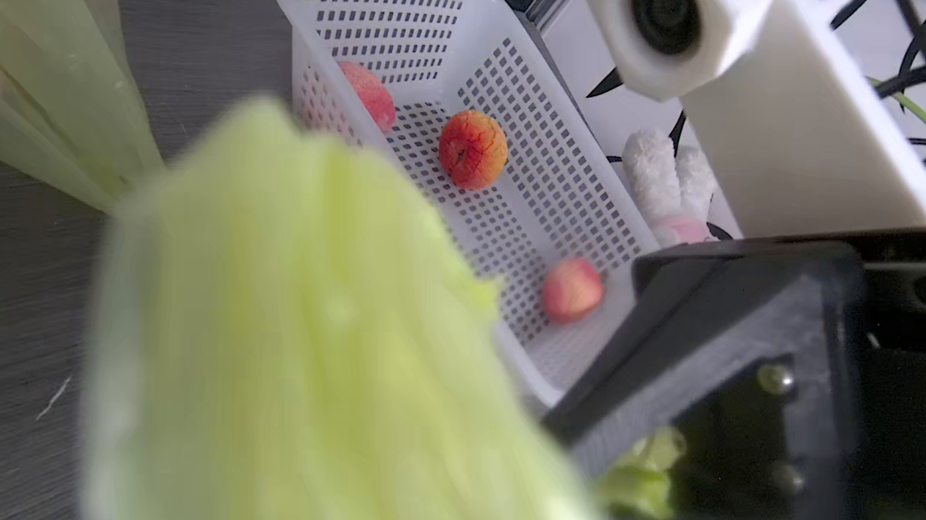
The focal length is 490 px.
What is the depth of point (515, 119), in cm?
52.7
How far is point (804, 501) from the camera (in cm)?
10.2
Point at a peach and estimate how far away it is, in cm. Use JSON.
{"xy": [471, 139], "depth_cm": 46.1}
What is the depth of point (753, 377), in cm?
10.2
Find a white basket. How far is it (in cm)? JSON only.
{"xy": [422, 23], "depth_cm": 45.4}
